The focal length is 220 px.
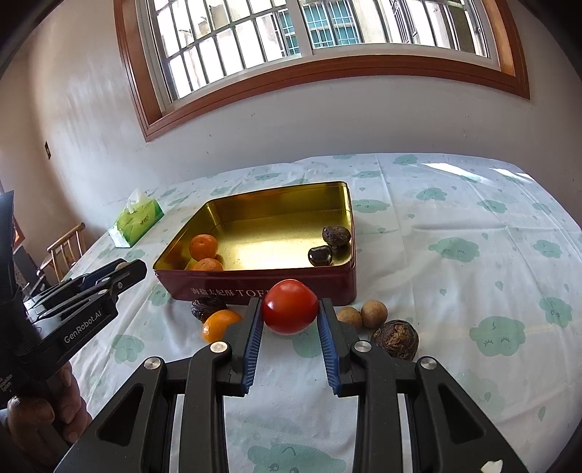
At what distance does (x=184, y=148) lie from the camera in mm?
779

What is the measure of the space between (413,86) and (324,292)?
637 millimetres

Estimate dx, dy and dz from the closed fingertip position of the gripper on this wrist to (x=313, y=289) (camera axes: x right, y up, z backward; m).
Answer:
(0.019, 0.000, -0.066)

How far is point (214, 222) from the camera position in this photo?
380 millimetres

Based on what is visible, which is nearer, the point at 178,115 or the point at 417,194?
the point at 417,194

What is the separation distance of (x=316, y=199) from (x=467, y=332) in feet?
0.88

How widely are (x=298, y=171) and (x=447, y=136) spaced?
48.4 centimetres

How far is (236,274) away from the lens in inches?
7.89

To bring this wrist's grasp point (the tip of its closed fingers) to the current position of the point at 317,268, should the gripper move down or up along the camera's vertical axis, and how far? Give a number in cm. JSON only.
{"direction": "up", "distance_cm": 2.0}

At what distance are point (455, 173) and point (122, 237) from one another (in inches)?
29.71

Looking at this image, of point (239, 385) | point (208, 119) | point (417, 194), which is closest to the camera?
point (239, 385)

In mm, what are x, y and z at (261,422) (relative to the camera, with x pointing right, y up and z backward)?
(-21, -132, -131)

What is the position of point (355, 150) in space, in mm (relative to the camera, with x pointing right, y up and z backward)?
(203, 300, -625)

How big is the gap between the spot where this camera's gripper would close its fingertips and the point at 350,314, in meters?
0.06

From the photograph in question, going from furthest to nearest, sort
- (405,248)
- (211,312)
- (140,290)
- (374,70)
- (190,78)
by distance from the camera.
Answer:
(190,78)
(374,70)
(140,290)
(405,248)
(211,312)

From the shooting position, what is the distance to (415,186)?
351 mm

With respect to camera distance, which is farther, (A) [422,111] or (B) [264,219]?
(A) [422,111]

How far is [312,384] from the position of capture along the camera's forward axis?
5.91 inches

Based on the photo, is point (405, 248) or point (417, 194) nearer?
point (405, 248)

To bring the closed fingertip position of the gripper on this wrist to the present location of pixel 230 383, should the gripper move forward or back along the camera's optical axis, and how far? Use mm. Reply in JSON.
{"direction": "back", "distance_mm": 65}

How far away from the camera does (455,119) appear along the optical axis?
1.459ft

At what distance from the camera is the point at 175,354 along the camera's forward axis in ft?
0.63

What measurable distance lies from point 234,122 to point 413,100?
0.58 metres

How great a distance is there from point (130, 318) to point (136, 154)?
1002mm

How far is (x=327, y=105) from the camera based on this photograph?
56.0cm

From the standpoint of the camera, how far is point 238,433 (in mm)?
124

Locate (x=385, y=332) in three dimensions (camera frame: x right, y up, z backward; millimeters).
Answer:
(72, -63, -150)
